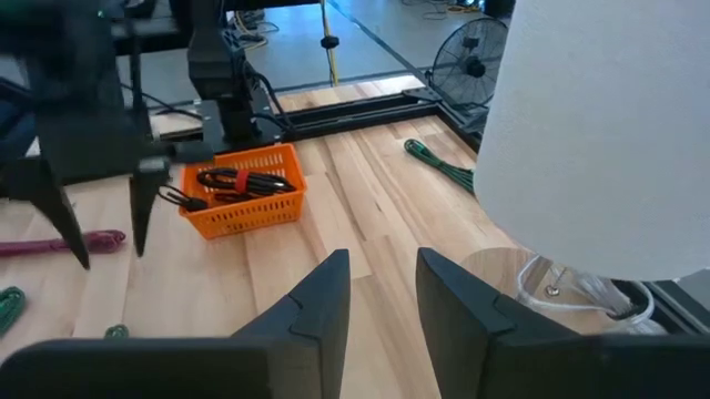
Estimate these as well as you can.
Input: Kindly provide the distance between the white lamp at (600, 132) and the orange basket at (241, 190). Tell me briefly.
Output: ~40.0 cm
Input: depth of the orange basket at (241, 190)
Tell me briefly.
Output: About 47.0 cm from the camera.
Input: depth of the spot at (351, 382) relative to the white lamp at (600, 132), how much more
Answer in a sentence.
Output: My estimate is 16.0 cm.
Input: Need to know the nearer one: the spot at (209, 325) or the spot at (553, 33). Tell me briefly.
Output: The spot at (553, 33), by the look of it.
